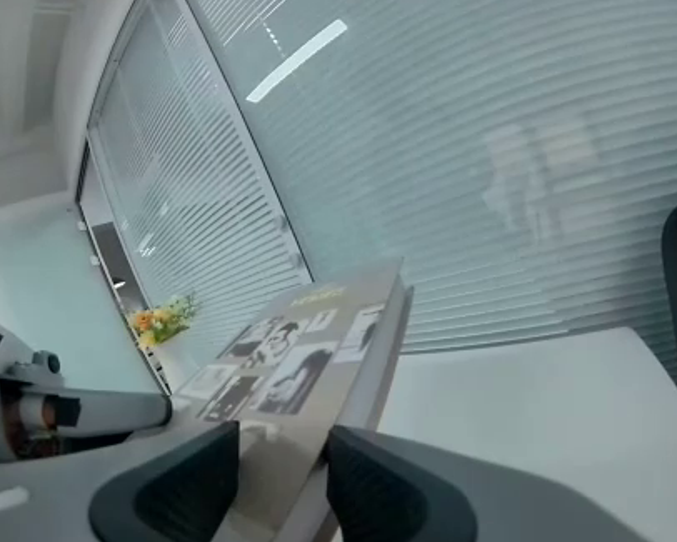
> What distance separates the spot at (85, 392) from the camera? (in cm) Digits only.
9.6
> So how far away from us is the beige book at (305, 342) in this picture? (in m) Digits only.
0.148
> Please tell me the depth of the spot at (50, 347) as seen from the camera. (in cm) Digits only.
107.7
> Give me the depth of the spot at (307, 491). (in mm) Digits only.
85
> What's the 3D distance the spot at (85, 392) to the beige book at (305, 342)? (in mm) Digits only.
149
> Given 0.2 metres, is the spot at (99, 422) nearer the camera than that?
yes
